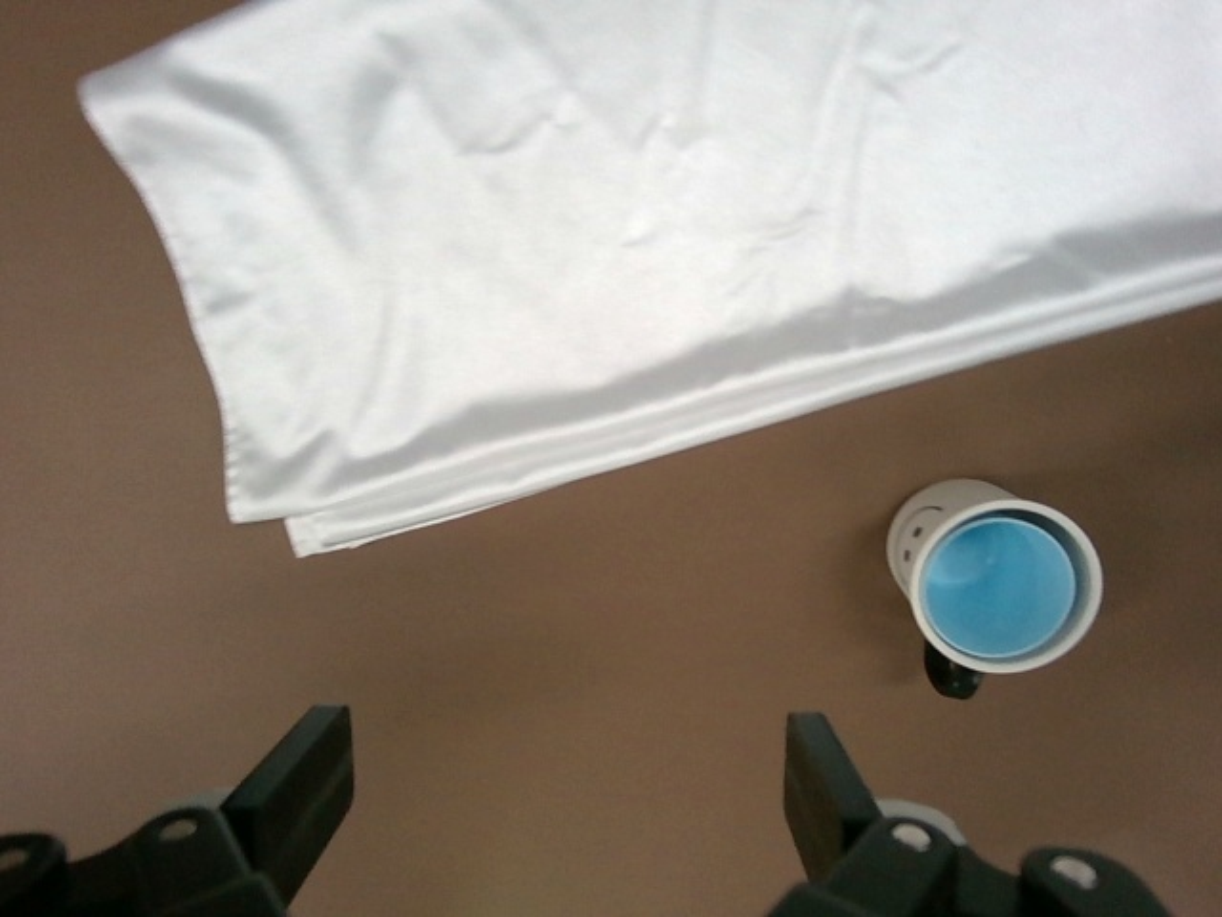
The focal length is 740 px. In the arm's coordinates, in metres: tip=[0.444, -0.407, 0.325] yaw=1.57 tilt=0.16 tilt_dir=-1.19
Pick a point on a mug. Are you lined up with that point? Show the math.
Mug: pixel (925, 526)
Spot straight below the gripper: (675, 488)
Offset right in the picture ≈ 0.142 m
Offset up in the picture ≈ -0.010 m
Picture right, in the arm's axes = (cos(yaw), sin(yaw)) = (cos(1.57), sin(1.57)) = (0.001, 1.000)
Picture up, in the arm's axes = (-sin(yaw), cos(yaw)) = (-1.000, 0.001)
Move = offset right * picture right + offset up * picture up = 0.142 * (0.001, 1.000) + (-0.010) * (-1.000, 0.001) = (0.010, 0.142) m
New position = tip + move = (0.444, -0.407) + (0.010, 0.142) = (0.454, -0.265) m
Distance to move = sqrt(0.010^2 + 0.142^2) = 0.142 m
Lined up (within 0.02 m)? 0.142 >= 0.02, so no
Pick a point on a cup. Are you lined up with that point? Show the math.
Cup: pixel (993, 587)
Spot straight below the gripper: (675, 488)
Offset right in the picture ≈ 0.192 m
Offset up in the picture ≈ -0.055 m
Picture right, in the arm's axes = (cos(yaw), sin(yaw)) = (cos(1.57), sin(1.57)) = (0.001, 1.000)
Picture up, in the arm's axes = (-sin(yaw), cos(yaw)) = (-1.000, 0.001)
Move = offset right * picture right + offset up * picture up = 0.192 * (0.001, 1.000) + (-0.055) * (-1.000, 0.001) = (0.055, 0.192) m
New position = tip + move = (0.444, -0.407) + (0.055, 0.192) = (0.499, -0.215) m
Distance to move = sqrt(0.055^2 + 0.192^2) = 0.200 m
Lined up (within 0.02 m)? 0.200 >= 0.02, so no
